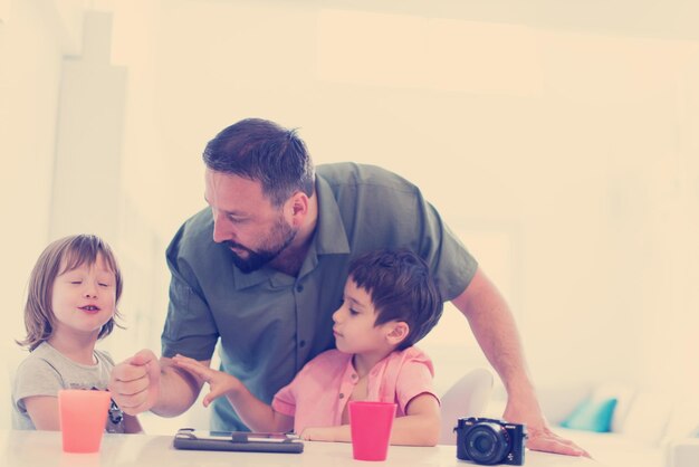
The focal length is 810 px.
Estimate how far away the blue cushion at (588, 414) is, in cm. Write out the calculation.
Endpoints: (560, 422), (613, 422)
True size: about 36.8 cm
Size in pixels = 613 - 560 = 53 px
Distance from the camera = focal length * true size / size in pixels = 810 * 36.8 / 53 = 562.4 cm
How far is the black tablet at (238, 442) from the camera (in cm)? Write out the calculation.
Endpoints: (173, 438), (304, 443)
True size: about 17.6 cm
Size in pixels = sqrt((304 - 173)^2 + (443 - 438)^2) = 131 px
Distance from the camera = focal length * true size / size in pixels = 810 * 17.6 / 131 = 108.8 cm
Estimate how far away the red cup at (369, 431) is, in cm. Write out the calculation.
Endpoints: (372, 401), (372, 461)
True size: about 7.8 cm
Size in pixels = 461 - 401 = 60 px
Distance from the camera = focal length * true size / size in pixels = 810 * 7.8 / 60 = 105.3 cm
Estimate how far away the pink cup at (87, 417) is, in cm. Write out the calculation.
Endpoints: (84, 389), (84, 454)
True size: about 8.0 cm
Size in pixels = 454 - 389 = 65 px
Distance from the camera = focal length * true size / size in pixels = 810 * 8.0 / 65 = 99.7 cm
